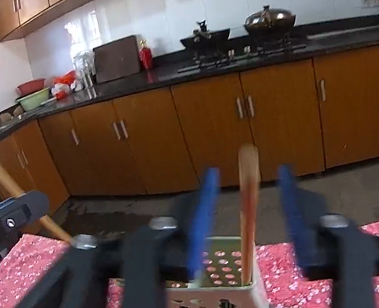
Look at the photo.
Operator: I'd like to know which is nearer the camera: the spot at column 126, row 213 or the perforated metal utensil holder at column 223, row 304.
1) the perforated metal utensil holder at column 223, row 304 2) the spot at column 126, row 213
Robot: 1
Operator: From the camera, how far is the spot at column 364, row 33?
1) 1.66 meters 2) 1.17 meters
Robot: 2
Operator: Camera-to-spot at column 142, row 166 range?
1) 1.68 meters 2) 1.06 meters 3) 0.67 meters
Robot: 1
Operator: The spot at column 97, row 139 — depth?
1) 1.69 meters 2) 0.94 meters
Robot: 1
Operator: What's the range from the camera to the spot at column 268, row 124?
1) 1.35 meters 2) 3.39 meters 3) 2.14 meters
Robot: 1
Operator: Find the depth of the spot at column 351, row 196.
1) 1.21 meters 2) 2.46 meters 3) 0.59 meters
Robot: 1
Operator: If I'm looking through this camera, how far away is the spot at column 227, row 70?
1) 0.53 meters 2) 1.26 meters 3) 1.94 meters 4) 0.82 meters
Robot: 2
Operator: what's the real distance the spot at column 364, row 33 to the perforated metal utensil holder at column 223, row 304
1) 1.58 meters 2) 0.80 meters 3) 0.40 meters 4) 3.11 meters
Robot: 1
